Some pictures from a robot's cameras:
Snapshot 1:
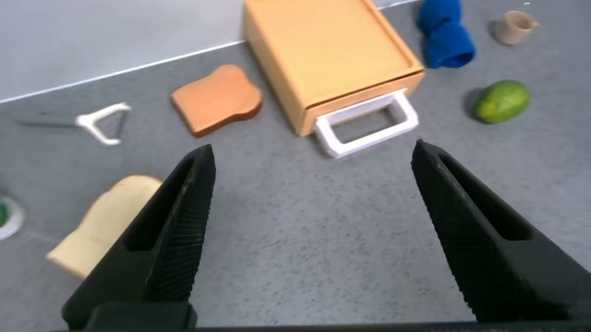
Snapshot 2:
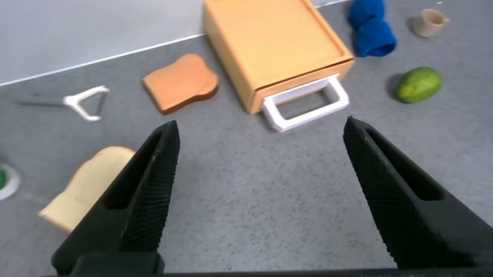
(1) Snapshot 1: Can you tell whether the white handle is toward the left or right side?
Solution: right
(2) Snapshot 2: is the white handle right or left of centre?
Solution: right
